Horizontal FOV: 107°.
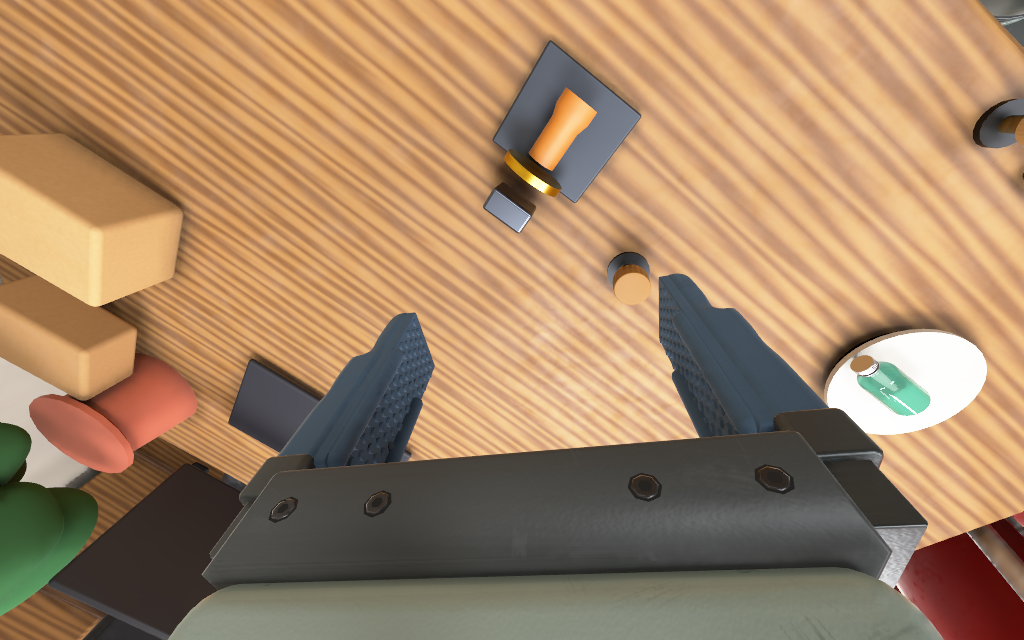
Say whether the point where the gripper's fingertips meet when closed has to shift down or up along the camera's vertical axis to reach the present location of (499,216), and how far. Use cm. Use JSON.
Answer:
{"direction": "up", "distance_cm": 12.6}

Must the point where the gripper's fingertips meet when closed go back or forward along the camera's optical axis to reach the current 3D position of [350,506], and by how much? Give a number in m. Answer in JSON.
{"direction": "back", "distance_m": 0.089}

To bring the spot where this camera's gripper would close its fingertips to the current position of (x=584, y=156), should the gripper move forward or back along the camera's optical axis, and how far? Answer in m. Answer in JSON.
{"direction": "forward", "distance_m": 0.299}

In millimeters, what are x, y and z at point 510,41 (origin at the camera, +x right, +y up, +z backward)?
(-2, 310, -421)

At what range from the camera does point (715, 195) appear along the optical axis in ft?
1.502

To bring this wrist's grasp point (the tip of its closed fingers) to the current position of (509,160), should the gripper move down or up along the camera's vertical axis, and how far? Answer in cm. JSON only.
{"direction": "up", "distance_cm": 17.9}

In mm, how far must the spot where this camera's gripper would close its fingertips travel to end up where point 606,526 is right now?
104

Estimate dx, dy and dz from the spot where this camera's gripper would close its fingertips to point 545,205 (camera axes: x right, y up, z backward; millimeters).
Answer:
(34, 153, -346)

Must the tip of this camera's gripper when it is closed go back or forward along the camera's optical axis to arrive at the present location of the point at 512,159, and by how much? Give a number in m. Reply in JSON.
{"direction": "forward", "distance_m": 0.263}

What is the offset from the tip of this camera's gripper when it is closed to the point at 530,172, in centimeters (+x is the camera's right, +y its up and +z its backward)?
(1.0, 16.2, -25.7)

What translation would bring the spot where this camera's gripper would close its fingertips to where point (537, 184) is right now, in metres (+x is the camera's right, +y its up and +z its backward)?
(0.018, 0.151, -0.262)

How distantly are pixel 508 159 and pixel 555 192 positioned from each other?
64 mm

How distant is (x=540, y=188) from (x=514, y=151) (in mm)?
64

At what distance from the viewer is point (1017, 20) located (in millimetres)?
808

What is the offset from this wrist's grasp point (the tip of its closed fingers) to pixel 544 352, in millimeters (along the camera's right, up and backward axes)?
(42, -50, -455)

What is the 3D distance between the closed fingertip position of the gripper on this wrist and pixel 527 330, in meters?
0.442

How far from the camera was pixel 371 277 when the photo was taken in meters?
0.599

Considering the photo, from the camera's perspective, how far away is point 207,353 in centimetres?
75.1

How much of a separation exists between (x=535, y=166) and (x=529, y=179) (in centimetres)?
5.1

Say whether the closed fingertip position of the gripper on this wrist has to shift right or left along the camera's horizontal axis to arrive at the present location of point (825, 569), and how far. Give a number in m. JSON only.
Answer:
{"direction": "right", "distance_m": 0.027}
